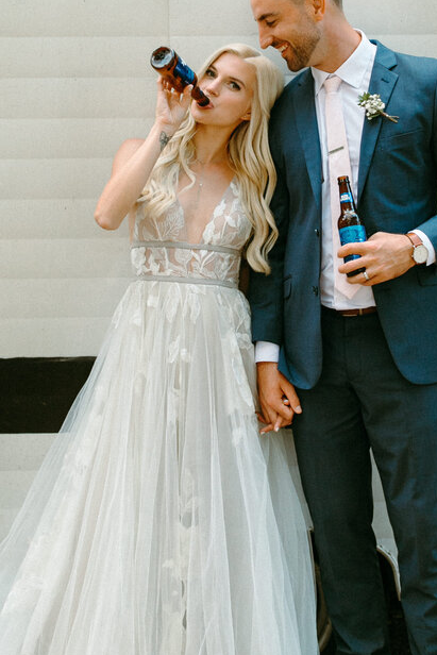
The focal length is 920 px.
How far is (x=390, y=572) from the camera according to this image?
3.76 meters

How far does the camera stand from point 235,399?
10.1 feet

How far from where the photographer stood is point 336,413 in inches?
120

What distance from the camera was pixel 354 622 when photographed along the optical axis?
3.22 metres

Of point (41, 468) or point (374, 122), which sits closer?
point (374, 122)

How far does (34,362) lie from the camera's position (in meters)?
3.41

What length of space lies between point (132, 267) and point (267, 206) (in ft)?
1.95

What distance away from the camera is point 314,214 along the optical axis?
2.88 m

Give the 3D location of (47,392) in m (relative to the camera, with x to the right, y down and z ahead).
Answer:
(-0.62, 0.23, 3.44)

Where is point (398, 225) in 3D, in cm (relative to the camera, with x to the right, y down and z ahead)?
(56, -32, 282)

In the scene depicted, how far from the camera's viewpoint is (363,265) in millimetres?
2648

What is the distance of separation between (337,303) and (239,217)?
1.41 ft

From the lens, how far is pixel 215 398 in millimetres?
3067

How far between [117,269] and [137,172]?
0.55m

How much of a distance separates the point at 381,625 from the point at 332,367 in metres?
0.94

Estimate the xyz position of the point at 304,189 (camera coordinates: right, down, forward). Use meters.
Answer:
(0.28, -0.44, 2.90)

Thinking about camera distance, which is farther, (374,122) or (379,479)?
(379,479)

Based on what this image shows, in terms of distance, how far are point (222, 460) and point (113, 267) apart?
81 centimetres

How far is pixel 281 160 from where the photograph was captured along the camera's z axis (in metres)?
2.98

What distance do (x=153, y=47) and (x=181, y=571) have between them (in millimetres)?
1778
